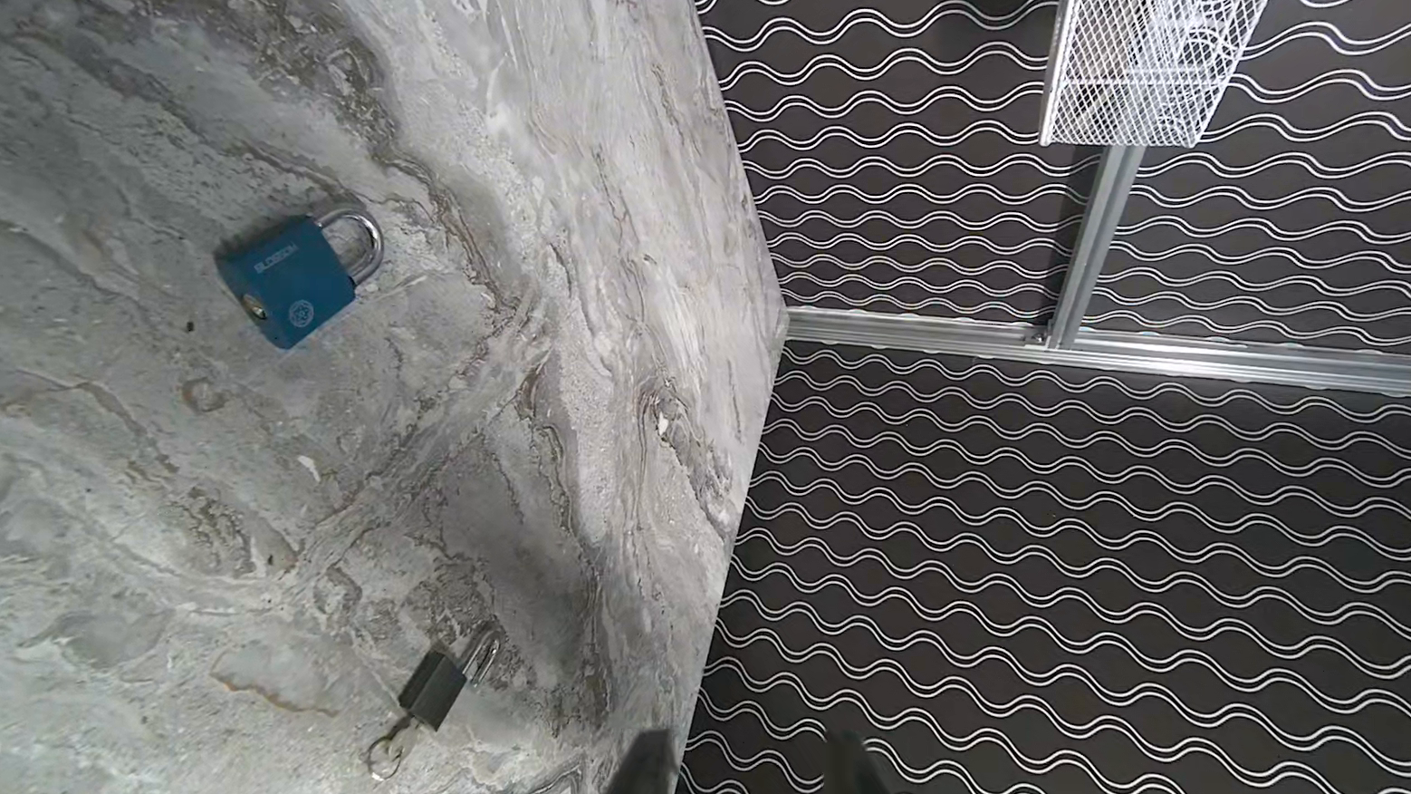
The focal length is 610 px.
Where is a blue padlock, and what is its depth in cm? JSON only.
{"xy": [286, 275], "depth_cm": 23.2}
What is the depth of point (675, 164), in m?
0.547
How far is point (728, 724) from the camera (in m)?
0.752
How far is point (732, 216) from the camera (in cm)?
68.6
